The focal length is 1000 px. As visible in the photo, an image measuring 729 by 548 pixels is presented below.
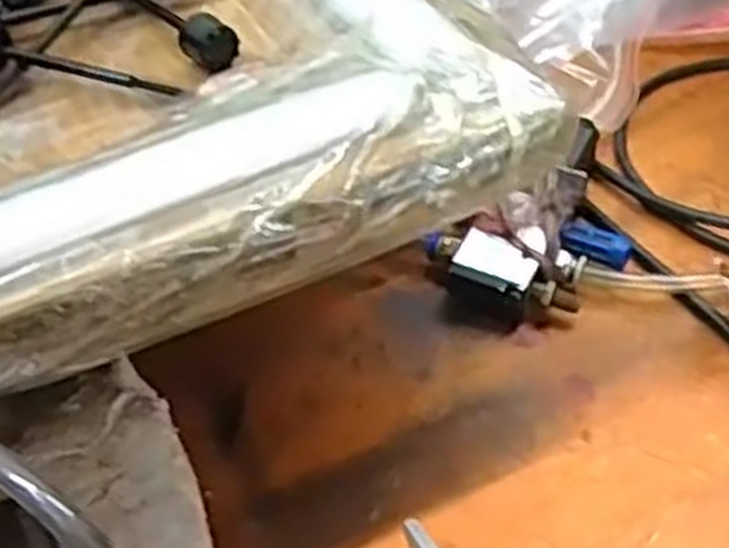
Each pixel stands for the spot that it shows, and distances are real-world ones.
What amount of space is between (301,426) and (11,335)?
155 mm

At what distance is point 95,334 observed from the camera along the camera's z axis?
271mm

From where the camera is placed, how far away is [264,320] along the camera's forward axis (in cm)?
43.2

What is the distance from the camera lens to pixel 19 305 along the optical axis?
0.859 ft

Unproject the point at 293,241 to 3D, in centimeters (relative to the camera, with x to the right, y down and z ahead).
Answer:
(-1.9, -0.9, 28.0)

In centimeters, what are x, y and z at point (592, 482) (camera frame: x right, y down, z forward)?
(8.5, 7.8, 36.7)

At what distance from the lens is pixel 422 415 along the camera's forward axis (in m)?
0.40

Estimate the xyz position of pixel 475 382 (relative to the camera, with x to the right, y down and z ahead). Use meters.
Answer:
(0.046, 0.045, 0.408)

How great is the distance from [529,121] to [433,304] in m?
0.15

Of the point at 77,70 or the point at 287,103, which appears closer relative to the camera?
the point at 287,103

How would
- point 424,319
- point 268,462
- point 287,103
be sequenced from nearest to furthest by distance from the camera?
point 287,103 → point 268,462 → point 424,319

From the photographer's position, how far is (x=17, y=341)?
10.40 inches

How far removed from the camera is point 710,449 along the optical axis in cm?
37.2

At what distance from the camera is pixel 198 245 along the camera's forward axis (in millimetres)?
272

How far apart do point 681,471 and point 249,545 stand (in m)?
0.16

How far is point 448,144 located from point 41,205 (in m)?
0.11

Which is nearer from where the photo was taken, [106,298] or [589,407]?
[106,298]

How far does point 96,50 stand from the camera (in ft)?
1.15

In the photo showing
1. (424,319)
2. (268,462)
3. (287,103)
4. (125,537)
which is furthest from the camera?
(424,319)

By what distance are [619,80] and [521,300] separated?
0.544 feet

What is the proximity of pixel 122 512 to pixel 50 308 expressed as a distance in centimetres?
10.3

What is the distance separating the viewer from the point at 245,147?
0.937 ft

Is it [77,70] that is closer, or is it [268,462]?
[77,70]
